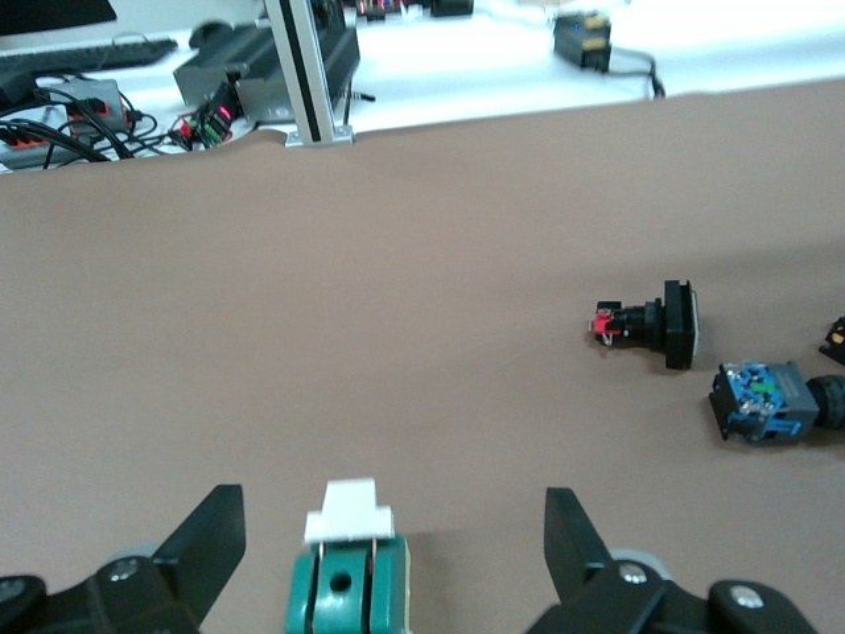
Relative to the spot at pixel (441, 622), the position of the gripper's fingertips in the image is higher.
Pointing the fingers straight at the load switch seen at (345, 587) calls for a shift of 2 cm to the left and 5 cm down.
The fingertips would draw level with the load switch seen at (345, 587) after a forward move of 4 cm.
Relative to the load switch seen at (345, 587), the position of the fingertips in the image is higher.
